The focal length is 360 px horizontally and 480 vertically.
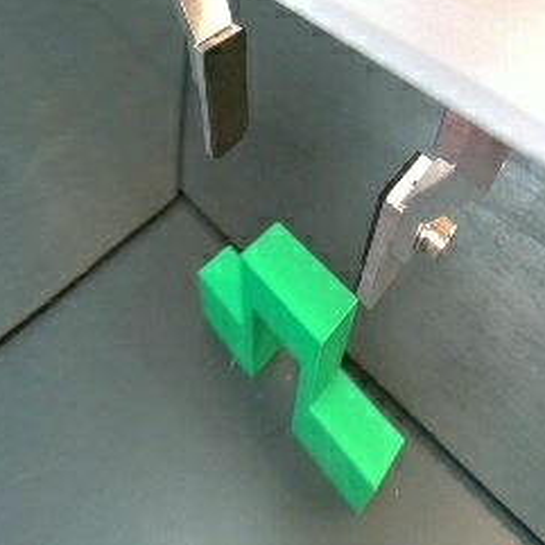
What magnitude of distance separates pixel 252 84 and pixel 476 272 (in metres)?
0.22

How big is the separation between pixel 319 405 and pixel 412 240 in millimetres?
129

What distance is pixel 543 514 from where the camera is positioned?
219 millimetres

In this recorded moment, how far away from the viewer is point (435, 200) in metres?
0.10

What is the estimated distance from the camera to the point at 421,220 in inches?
4.09

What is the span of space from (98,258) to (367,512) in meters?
0.27

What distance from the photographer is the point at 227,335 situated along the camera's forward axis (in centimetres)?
27.6

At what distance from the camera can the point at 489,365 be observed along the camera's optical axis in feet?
0.77

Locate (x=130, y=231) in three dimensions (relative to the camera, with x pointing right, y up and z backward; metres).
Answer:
(-0.135, 0.029, -0.334)

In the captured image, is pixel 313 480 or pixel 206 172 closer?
pixel 313 480

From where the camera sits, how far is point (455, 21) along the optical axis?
6.4cm

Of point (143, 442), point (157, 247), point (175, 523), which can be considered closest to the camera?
point (175, 523)

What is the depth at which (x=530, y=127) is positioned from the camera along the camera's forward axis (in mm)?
62

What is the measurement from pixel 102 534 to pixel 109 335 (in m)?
0.11

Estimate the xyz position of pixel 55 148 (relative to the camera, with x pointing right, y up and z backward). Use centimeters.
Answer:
(-18.3, 7.9, -29.4)

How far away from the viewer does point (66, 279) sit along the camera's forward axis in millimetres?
301

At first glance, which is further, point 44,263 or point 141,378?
point 44,263

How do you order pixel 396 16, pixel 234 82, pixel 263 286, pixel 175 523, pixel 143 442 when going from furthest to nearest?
1. pixel 143 442
2. pixel 175 523
3. pixel 263 286
4. pixel 234 82
5. pixel 396 16

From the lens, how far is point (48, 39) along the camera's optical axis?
290 millimetres

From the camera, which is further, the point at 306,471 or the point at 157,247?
the point at 157,247

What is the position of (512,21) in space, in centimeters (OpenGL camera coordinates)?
(4.0, 3.1, -5.9)

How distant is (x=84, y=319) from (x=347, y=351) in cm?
21.6

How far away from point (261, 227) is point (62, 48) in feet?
0.67
